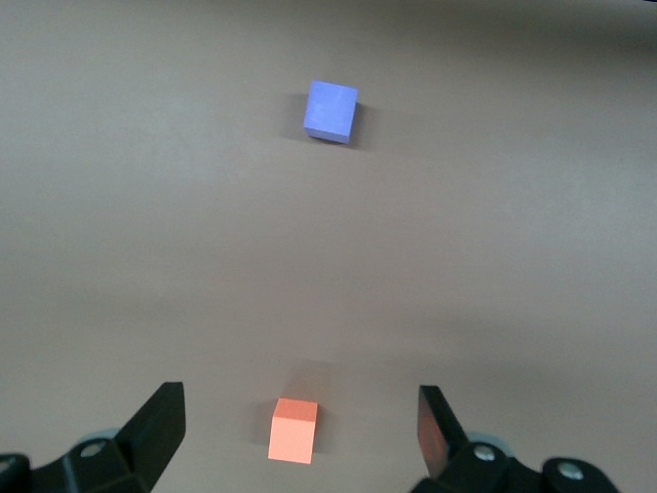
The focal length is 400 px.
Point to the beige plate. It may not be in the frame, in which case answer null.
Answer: null
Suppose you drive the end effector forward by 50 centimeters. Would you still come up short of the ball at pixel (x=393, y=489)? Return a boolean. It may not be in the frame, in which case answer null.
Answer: null
